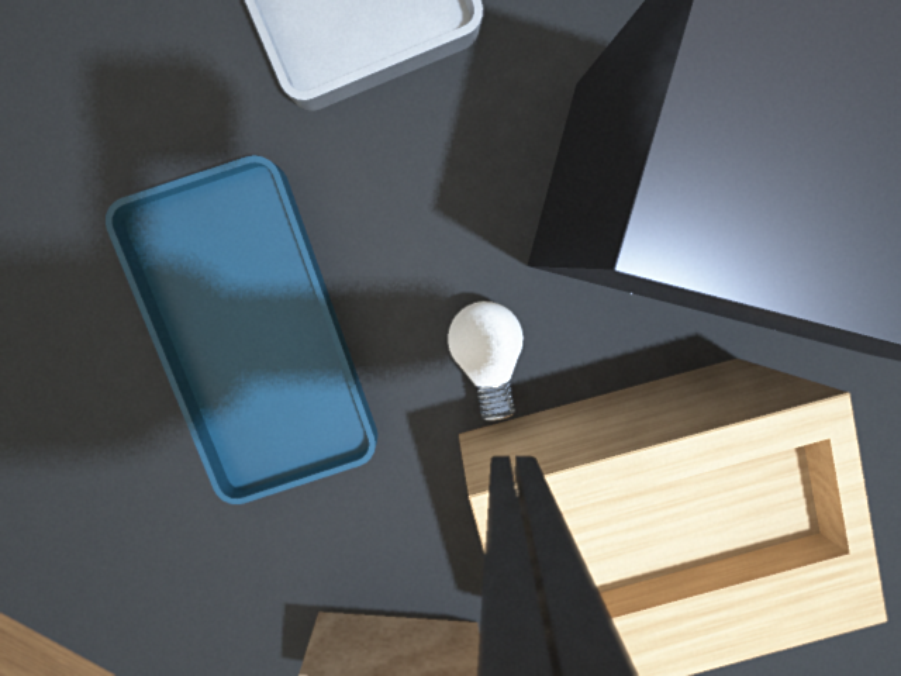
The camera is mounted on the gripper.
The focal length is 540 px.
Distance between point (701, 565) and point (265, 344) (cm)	15.8
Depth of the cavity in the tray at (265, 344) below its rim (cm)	0.8
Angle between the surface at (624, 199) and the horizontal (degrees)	90
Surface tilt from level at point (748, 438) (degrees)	0
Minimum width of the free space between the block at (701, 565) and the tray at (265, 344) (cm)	2.9
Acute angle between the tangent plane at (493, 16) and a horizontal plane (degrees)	0
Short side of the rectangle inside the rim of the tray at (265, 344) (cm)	5.5
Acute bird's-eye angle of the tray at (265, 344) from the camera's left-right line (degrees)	72
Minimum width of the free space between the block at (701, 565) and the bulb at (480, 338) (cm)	0.7
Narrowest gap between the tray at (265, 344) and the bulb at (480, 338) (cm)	3.5
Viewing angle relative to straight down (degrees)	8
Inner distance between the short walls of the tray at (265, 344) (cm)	10.5
